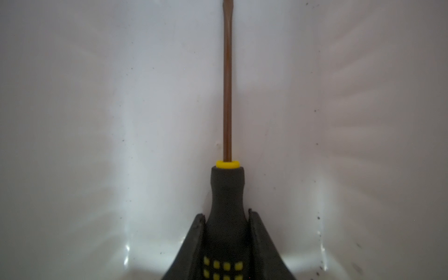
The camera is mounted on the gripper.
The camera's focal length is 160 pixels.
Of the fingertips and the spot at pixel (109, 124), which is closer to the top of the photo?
the spot at pixel (109, 124)
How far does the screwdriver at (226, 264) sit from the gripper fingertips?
~2.0 cm
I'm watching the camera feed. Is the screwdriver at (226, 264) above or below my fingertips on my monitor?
below
